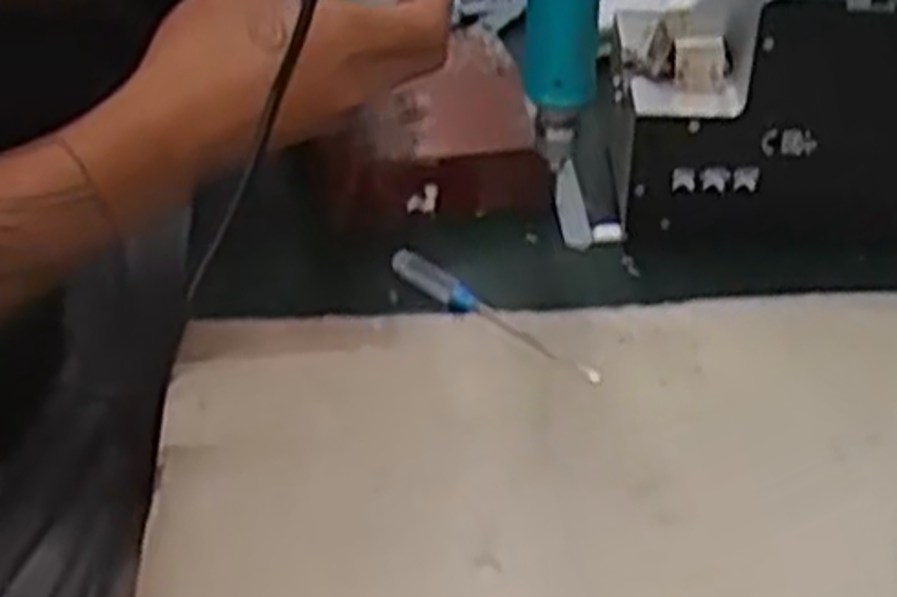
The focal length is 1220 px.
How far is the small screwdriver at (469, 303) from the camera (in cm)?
59.0
